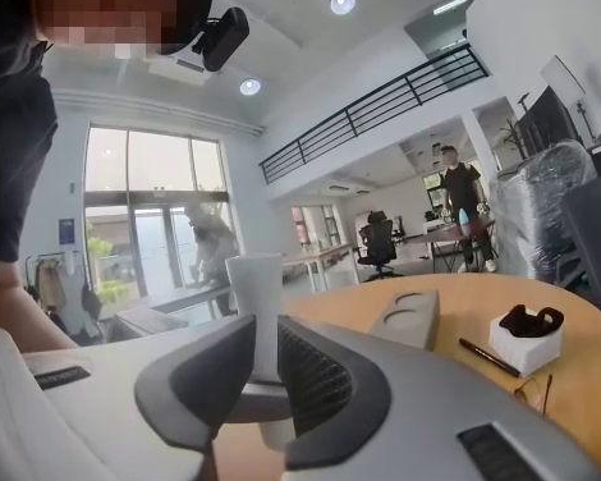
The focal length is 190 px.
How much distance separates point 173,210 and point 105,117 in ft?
10.93

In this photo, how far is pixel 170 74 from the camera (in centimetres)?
322.8

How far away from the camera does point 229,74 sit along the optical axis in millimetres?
4532

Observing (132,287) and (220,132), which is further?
(220,132)

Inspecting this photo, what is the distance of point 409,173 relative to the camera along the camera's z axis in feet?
25.51

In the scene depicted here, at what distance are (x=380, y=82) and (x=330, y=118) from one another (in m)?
1.71

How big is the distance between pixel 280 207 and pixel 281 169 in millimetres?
1544

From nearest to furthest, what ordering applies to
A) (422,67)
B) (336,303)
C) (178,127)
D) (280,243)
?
(336,303)
(422,67)
(178,127)
(280,243)

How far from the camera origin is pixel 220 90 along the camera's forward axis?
4997 millimetres

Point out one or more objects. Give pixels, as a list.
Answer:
- bottle (255,288)

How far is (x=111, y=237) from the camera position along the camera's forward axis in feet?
10.73

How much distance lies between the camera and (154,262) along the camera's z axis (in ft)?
13.29

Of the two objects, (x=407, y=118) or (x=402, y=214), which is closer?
(x=407, y=118)

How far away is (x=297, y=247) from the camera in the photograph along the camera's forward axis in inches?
304.38

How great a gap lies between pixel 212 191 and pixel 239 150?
195.6cm

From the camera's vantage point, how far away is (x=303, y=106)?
5545mm

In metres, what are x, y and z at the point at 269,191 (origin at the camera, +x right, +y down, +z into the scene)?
(-1.134, -1.812, 6.871)

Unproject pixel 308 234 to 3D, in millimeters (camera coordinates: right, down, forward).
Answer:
(374, -249, 8598)
